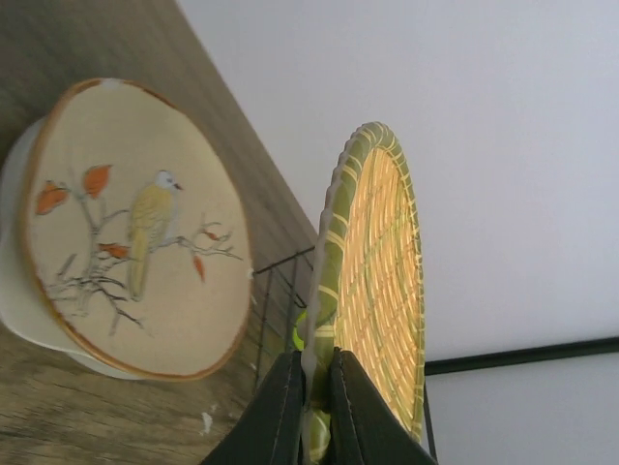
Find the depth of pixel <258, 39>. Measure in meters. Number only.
0.443
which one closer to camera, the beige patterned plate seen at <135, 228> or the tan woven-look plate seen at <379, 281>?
tan woven-look plate
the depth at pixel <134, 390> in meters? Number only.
0.244
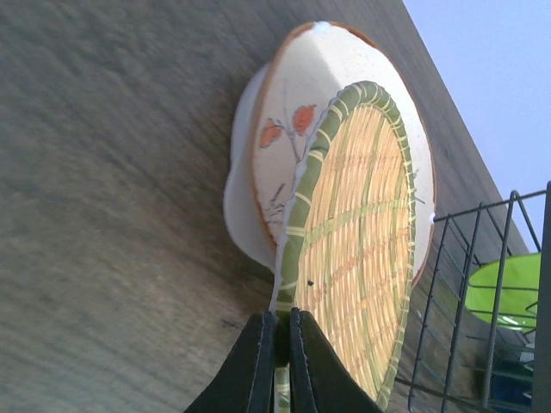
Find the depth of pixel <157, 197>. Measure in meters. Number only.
0.177
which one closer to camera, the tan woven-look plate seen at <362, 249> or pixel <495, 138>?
tan woven-look plate seen at <362, 249>
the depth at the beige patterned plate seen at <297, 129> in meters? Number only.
0.209
